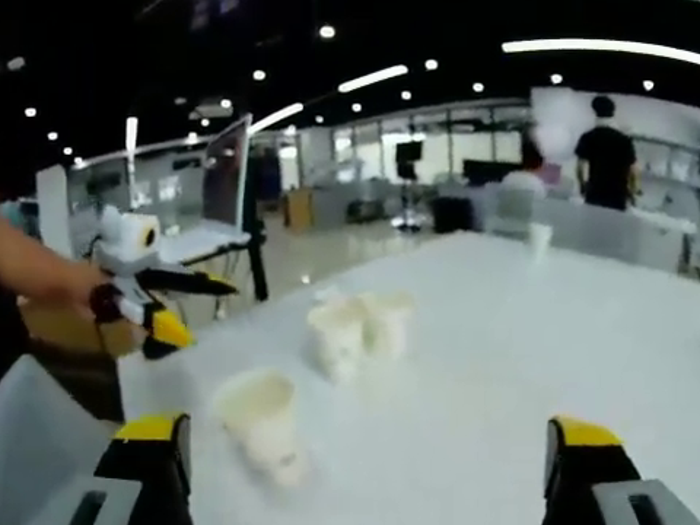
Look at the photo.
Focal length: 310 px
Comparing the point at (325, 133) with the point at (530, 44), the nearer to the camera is the point at (530, 44).
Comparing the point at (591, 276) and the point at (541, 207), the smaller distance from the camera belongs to the point at (591, 276).
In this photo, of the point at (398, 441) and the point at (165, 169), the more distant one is the point at (165, 169).
